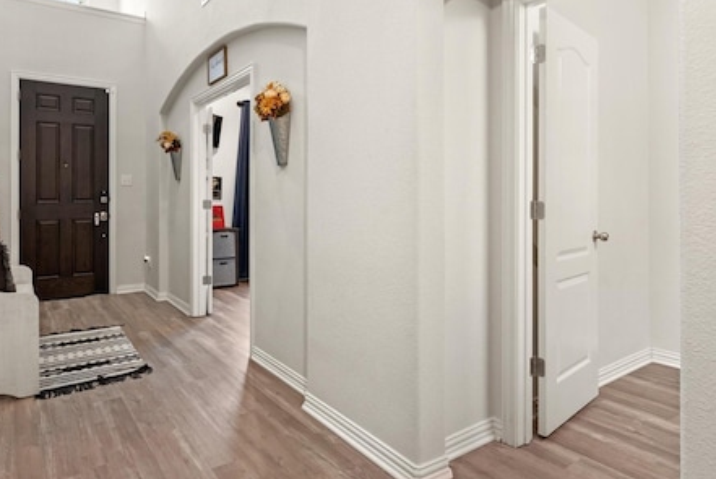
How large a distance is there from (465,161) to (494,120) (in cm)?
27

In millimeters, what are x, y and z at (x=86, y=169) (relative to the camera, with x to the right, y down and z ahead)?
(-3074, -791, 5041)

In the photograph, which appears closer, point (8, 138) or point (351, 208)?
point (351, 208)

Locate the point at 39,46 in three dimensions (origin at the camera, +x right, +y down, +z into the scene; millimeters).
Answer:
(-3458, -2098, 4675)

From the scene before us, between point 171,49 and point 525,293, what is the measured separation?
4.12 metres

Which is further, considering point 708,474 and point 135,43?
point 135,43

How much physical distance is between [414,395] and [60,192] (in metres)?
4.69

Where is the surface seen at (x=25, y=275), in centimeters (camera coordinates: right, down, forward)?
(-273, 29, 365)

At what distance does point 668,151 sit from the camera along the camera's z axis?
349cm

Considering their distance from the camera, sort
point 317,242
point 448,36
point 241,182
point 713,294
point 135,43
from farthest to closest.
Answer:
point 241,182 → point 135,43 → point 317,242 → point 448,36 → point 713,294

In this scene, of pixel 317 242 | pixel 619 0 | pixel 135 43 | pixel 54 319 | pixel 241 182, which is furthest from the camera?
pixel 241 182

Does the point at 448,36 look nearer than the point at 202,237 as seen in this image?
Yes

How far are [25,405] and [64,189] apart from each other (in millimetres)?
3135

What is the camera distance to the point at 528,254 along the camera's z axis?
237 centimetres

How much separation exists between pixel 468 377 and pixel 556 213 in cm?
91

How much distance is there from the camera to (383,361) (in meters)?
2.15

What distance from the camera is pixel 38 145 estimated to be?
15.6ft

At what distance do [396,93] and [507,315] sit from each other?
1.17 meters

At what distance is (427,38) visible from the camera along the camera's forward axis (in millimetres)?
1913

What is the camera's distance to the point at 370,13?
210cm

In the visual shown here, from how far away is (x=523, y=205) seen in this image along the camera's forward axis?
2339 millimetres

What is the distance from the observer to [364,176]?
7.22 ft

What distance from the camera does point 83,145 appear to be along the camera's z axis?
501 centimetres
